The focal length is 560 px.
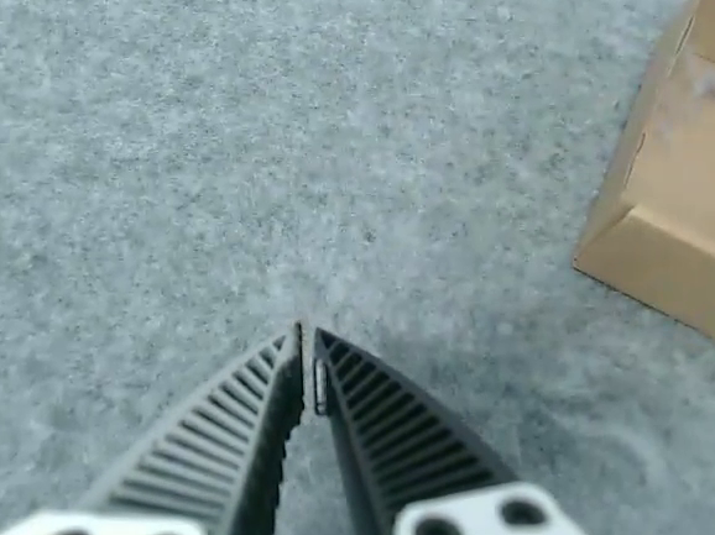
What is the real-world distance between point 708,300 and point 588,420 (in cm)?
5.7

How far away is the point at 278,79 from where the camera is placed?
0.240 m

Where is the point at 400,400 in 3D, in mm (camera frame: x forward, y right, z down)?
(98, 8, 24)

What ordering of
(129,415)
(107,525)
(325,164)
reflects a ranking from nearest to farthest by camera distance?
(107,525) < (129,415) < (325,164)

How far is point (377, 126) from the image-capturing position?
0.230 metres

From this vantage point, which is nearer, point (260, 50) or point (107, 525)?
point (107, 525)

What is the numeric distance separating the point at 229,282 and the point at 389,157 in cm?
8.3

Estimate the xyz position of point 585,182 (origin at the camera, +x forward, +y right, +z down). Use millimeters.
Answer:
(218, 89, -33)

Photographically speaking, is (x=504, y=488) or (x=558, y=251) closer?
(x=504, y=488)

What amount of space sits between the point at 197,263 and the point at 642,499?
0.151 m

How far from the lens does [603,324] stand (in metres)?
0.181

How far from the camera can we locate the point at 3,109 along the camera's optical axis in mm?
220

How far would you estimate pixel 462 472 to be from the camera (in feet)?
0.266

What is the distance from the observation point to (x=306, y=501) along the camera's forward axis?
153 millimetres

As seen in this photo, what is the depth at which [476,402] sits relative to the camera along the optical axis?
0.167m

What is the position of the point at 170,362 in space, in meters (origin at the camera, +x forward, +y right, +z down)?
(0.168, -0.056, 0.028)

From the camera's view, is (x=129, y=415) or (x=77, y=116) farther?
(x=77, y=116)

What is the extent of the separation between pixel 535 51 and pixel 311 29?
0.336 ft

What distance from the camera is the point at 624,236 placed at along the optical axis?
17.6 cm

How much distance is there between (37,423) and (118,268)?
5.0 cm

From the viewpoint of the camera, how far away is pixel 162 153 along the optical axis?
212mm

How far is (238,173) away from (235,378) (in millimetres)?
122

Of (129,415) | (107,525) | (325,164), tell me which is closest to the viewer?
(107,525)
